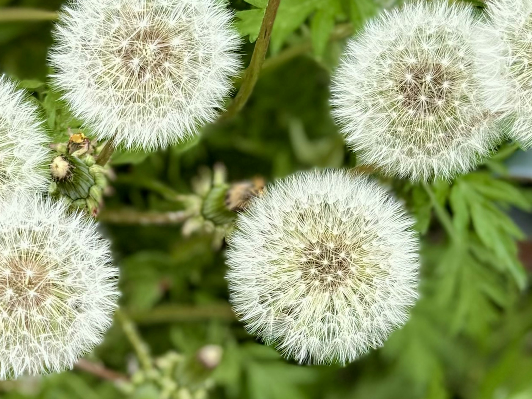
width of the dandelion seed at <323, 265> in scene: 45 mm.
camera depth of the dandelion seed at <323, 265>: 231 mm.
